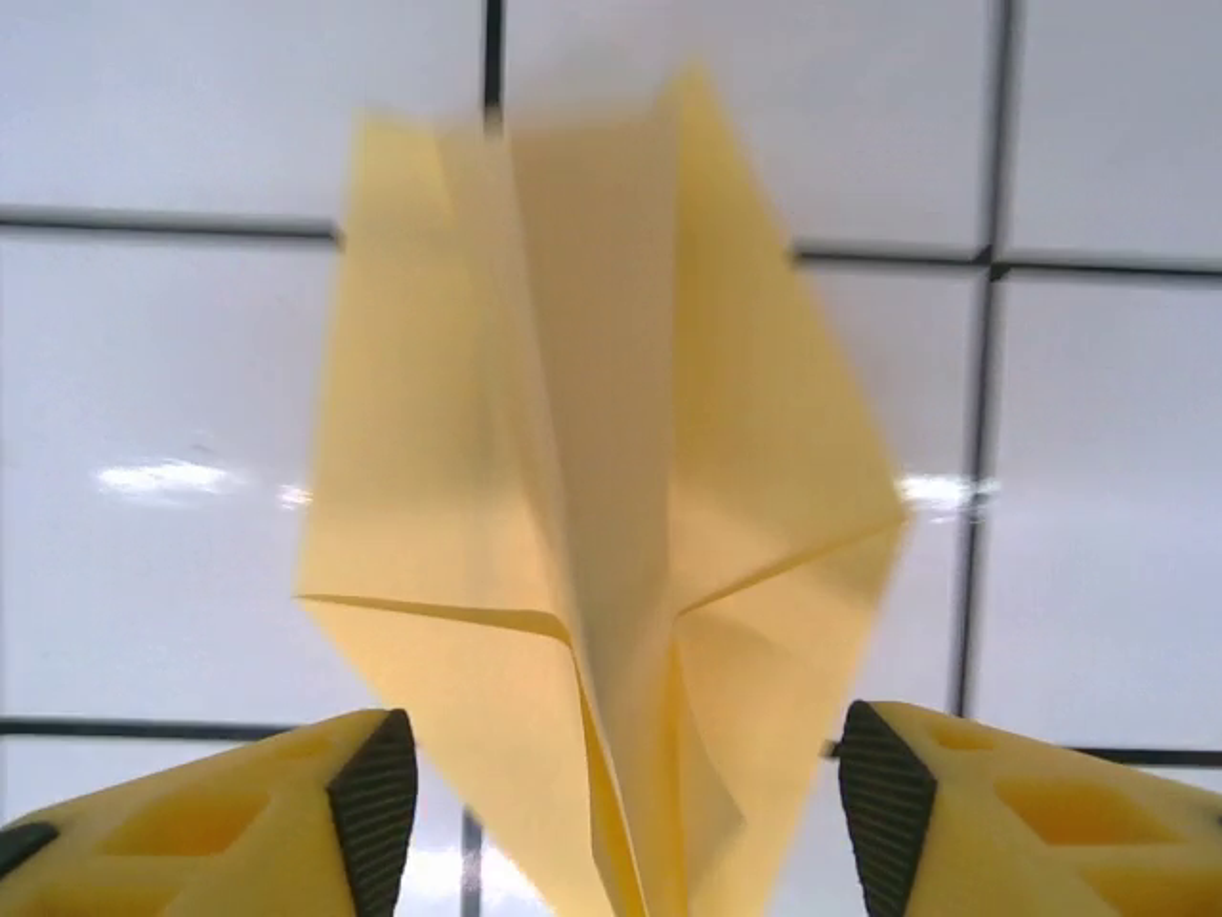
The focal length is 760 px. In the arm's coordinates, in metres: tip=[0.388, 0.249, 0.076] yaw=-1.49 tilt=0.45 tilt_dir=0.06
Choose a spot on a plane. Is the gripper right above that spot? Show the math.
Plane: pixel (611, 497)
Where the gripper would land: (621, 643)
Error right in the image: about -0.002 m
Error up in the image: about 0.028 m
Image right, in the arm's axes = (cos(yaw), sin(yaw)) = (cos(-1.49), sin(-1.49)) = (0.081, -0.997)
Image up, in the arm's axes = (-sin(yaw), cos(yaw)) = (0.997, 0.081)
Move = error right * image right + error up * image up = -0.002 * (0.081, -0.997) + 0.028 * (0.997, 0.081) = (0.028, 0.004) m
New position = tip + move = (0.388, 0.249) + (0.028, 0.004) = (0.416, 0.253) m
Length of the move = sqrt(0.028^2 + 0.004^2) = 0.028 m
Lined up (within 0.02 m)? 0.028 >= 0.02, so no
